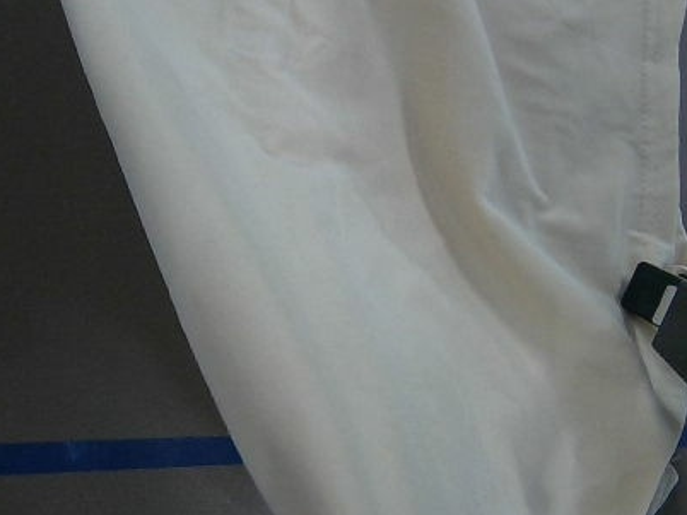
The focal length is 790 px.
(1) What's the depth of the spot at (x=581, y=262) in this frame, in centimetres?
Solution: Looks like 32.6 centimetres.
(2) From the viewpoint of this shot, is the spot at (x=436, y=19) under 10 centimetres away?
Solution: no
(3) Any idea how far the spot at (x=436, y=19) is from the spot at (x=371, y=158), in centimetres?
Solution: Just about 5.8 centimetres.
